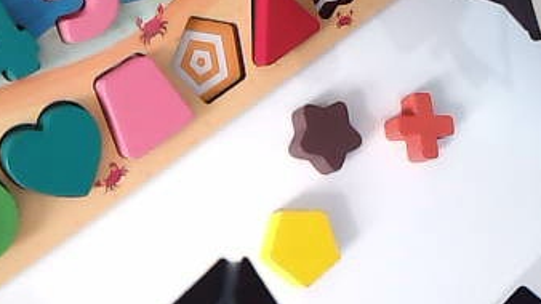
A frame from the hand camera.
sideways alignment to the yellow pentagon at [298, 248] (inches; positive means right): 0.5
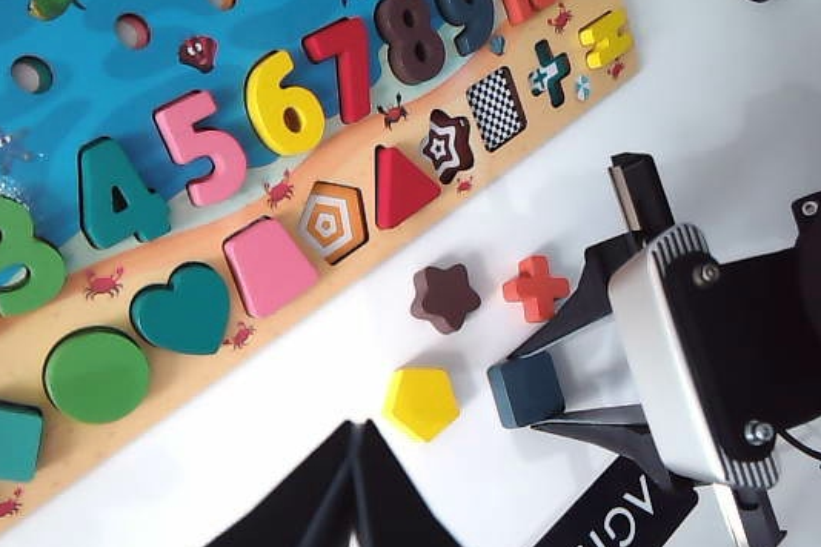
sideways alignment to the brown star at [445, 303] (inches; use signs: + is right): 0.9
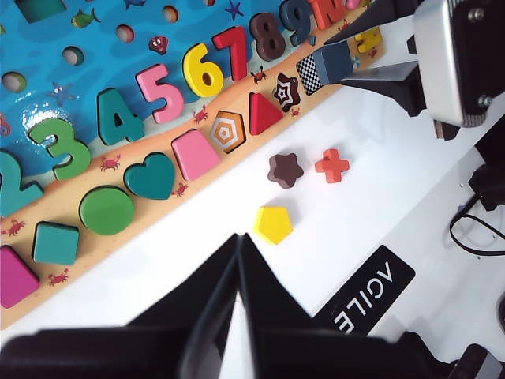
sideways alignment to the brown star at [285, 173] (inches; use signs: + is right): 0.9
